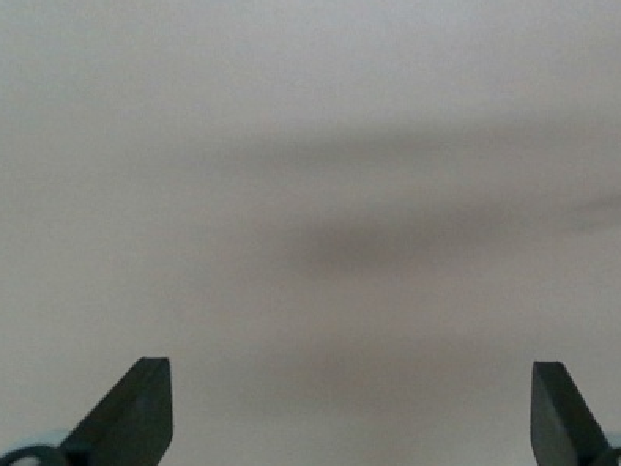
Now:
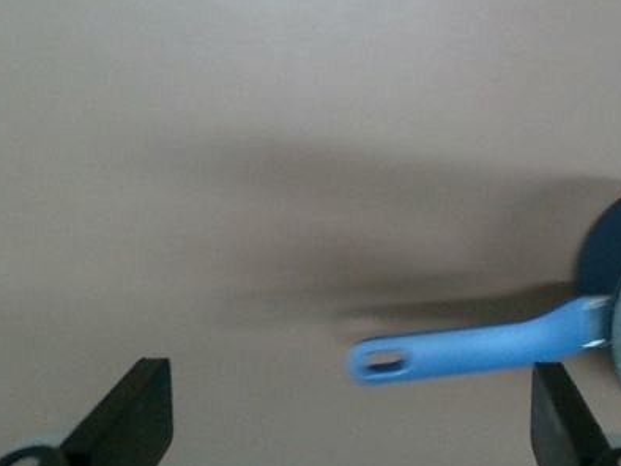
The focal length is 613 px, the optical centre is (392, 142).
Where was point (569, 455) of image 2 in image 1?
on the gripper
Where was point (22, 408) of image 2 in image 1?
[431, 328]
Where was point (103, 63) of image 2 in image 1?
[447, 46]
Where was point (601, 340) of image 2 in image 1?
out of view
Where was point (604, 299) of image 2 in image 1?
out of view
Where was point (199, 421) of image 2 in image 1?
[567, 313]
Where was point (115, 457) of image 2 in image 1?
on the gripper
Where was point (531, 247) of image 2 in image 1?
out of view
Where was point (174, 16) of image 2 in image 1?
out of view
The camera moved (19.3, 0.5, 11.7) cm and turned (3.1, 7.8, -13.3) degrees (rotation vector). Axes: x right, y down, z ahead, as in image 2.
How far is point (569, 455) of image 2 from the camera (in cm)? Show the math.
In image 1: it moves with the camera, so can't triangulate
Depth ≈ 11.5 cm
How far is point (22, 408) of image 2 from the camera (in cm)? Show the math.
In image 1: (431, 328)
Lens distortion: small
Without the rotation = (431, 328) rotated by (-3.1, -7.8, 13.3) degrees = (299, 360)
Shift in x = 299 - 22 = 277 px
Pixels from centre = 299 - 392 = -93 px
Depth = (focal length · move right - pixels from centre · move ahead) / shift = (613 · 19.3 - (-93) · 11.7) / 277 = (11830.9 - (-1088.1)) / 277 = 12919 / 277 = 46.6 cm
